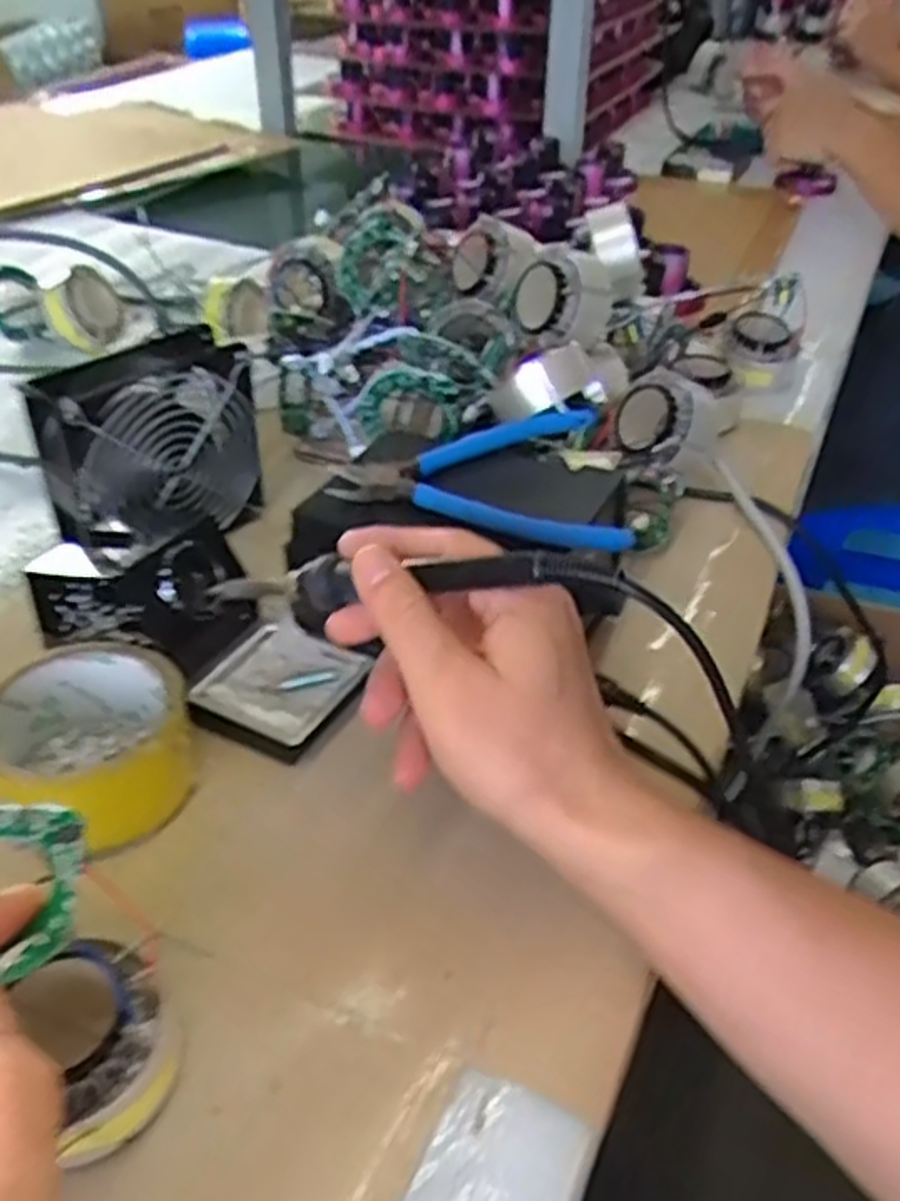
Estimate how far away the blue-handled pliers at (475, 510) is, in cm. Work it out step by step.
Opposite edges: (332, 495), (627, 528)
Real size parallel to the image plane: about 15.1 cm
Size in the image = sqrt((627 - 332)^2 + (528 - 495)^2) = 297 px
Focal length: about 970 px
Distance from the camera = focal length * real size / size in the image = 970 * 15.1 / 297 = 49.3 cm
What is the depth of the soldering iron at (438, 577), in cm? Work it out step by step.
Opposite edges: (207, 601), (611, 574)
Real size parallel to the image plane: about 16.2 cm
Size in the image = sqrt((611 - 207)^2 + (601 - 574)^2) = 405 px
Distance from the camera = focal length * real size / size in the image = 970 * 16.2 / 405 = 38.8 cm
